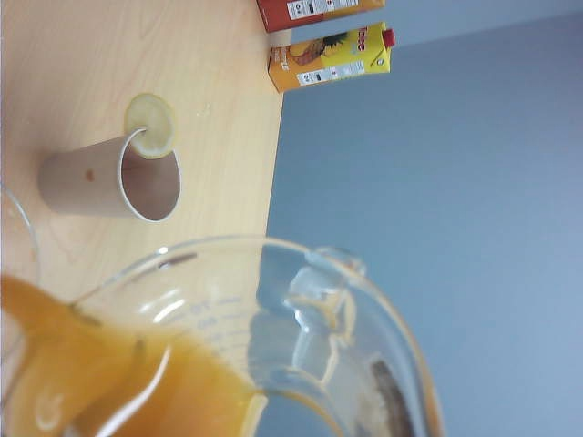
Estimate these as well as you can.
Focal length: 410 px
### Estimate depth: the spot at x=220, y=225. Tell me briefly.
The camera is separated from the spot at x=220, y=225 by 61.4 centimeters.

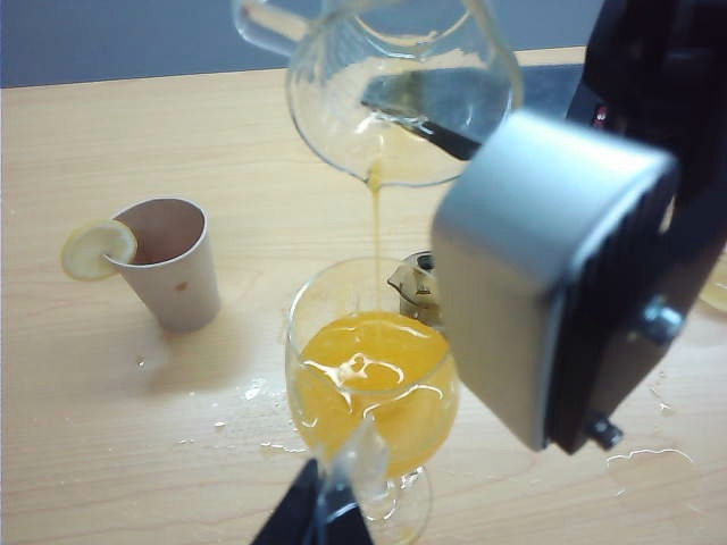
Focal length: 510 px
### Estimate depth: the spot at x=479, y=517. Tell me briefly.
The camera is separated from the spot at x=479, y=517 by 33.7 centimeters.

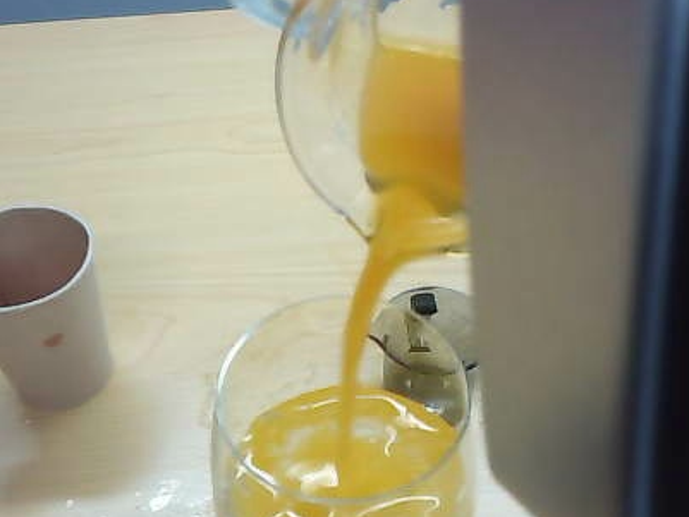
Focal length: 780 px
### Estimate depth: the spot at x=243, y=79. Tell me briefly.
The camera is separated from the spot at x=243, y=79 by 66.3 centimeters.

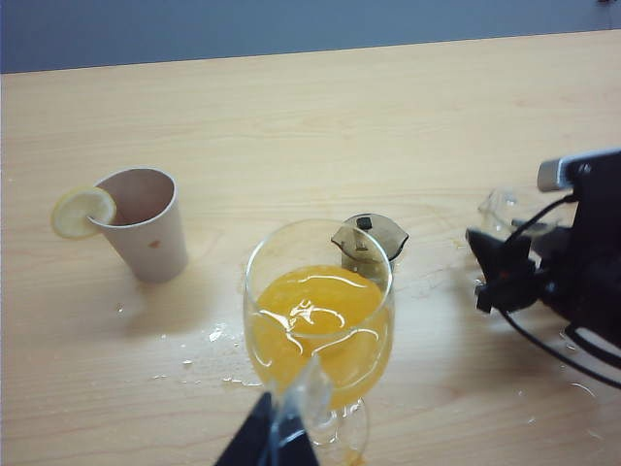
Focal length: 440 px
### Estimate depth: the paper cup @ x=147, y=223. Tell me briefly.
The camera is separated from the paper cup @ x=147, y=223 by 36.0 centimeters.

